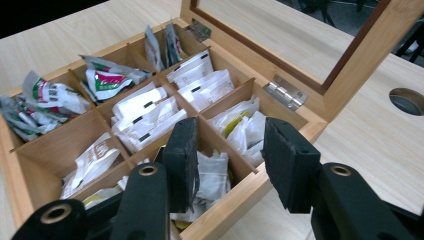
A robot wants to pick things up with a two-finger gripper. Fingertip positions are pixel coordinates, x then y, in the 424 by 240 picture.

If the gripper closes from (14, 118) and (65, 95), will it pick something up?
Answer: No

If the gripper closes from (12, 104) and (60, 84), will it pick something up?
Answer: Yes

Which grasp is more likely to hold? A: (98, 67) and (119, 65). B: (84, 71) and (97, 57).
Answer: B

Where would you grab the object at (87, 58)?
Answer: [[110, 76], [123, 59]]

